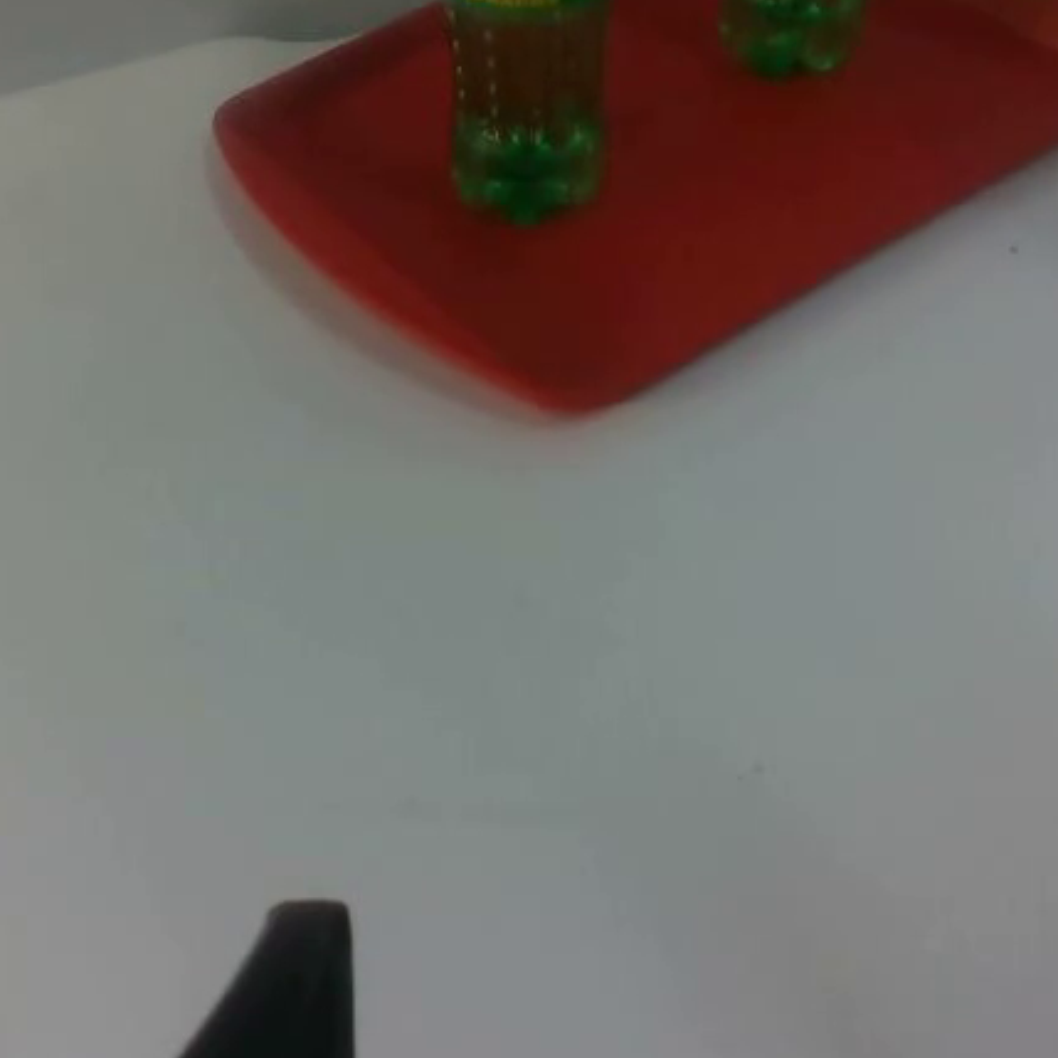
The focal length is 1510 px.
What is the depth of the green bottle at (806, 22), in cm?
66.7
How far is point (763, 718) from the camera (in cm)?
46.9
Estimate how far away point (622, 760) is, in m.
0.462
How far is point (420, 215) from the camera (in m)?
0.641
